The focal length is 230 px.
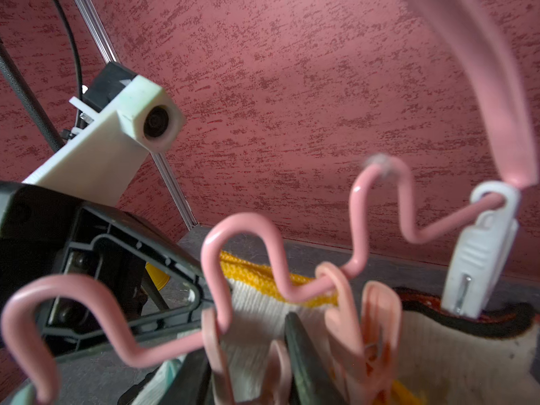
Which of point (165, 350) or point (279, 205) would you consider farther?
point (279, 205)

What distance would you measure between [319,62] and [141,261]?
0.46 meters

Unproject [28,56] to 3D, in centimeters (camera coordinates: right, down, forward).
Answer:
(-66.5, -37.5, 56.4)

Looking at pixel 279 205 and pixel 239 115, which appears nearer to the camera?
pixel 239 115

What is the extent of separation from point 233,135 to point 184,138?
229 millimetres

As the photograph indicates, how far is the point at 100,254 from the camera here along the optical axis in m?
0.10

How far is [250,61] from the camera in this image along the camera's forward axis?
1.658 feet

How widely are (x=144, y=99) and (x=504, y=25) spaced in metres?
0.46

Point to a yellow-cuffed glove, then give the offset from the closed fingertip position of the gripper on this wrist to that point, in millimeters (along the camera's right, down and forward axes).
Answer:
(259,301), offset (2, -9, 3)

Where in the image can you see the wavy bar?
(242, 221)

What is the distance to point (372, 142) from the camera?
47.5cm

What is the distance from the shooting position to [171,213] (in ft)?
3.13

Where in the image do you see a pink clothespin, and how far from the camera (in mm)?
(213, 343), 75 mm

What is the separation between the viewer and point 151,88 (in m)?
0.12

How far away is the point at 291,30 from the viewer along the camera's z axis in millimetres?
435

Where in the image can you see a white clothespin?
(480, 259)

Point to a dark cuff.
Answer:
[496, 329]

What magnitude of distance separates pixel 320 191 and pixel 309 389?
0.56 meters

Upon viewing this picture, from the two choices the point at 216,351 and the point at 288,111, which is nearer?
the point at 216,351

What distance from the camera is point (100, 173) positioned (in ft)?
0.41

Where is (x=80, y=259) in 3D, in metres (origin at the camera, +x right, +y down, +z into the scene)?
(-0.085, 0.023, 0.095)

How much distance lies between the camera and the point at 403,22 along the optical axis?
36.1 centimetres
